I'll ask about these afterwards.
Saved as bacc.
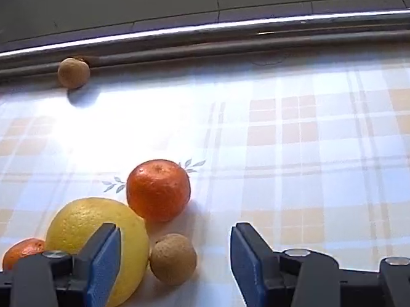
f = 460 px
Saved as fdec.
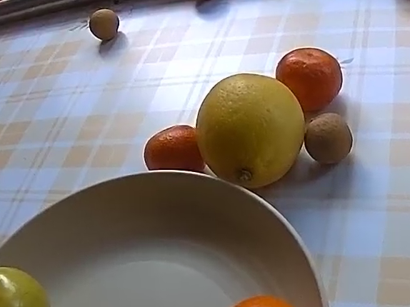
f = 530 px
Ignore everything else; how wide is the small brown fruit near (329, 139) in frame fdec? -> 0.9 inches
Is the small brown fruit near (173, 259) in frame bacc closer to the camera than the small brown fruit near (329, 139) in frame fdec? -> Yes
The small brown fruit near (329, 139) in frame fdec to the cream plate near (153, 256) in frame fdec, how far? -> 4.2 inches
